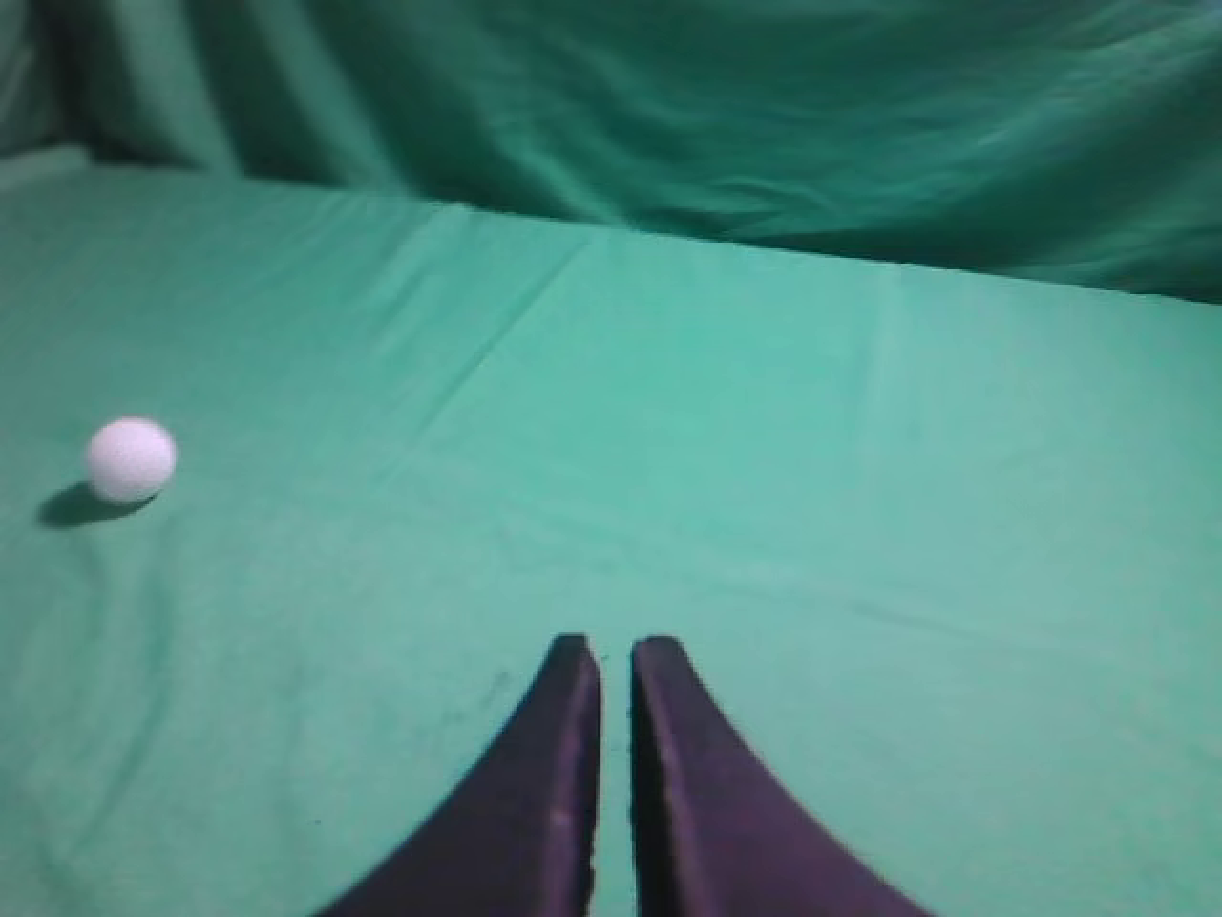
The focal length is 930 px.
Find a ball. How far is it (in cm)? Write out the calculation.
Pixel: (134, 453)
Endpoints: (131, 417), (131, 503)
Size in the image = 503 - 417 = 86 px
True size: about 4.3 cm
Depth = focal length * true size / size in the image = 930 * 4.3 / 86 = 46.5 cm
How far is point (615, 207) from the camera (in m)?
0.80
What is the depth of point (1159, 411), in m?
0.53
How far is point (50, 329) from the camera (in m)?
0.65
